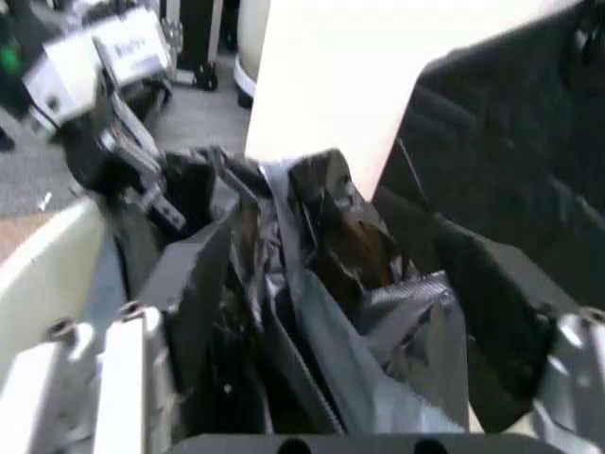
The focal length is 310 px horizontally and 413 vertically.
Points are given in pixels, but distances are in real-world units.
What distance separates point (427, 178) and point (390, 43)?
0.19 m

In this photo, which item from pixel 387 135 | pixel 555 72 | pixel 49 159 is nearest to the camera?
pixel 555 72

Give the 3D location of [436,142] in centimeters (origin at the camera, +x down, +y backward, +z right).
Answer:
(-8.9, -41.8, 18.6)

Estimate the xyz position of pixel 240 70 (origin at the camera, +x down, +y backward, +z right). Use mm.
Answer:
(-471, -1212, -234)

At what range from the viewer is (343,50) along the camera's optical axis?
0.58 m

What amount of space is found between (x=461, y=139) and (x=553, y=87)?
98mm

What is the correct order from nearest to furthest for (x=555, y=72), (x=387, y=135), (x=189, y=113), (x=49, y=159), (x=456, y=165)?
(x=555, y=72)
(x=456, y=165)
(x=387, y=135)
(x=49, y=159)
(x=189, y=113)

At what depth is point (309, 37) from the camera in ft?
2.12

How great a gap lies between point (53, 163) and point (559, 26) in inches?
40.97

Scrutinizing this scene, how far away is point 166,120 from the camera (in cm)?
107.5

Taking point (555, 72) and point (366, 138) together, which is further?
point (366, 138)

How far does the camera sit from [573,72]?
30.8cm

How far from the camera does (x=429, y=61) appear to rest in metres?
0.45

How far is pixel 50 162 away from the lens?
803 mm

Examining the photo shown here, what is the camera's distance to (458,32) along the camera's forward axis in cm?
41.4

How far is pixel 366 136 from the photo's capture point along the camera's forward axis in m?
0.55

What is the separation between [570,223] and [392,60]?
0.30m

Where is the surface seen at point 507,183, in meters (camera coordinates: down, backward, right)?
(-0.041, -0.362, 0.246)

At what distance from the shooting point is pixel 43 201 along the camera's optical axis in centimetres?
72.1

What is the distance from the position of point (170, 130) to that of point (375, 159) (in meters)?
0.78

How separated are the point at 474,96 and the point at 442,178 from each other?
0.09 metres

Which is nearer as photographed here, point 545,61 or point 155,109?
point 545,61
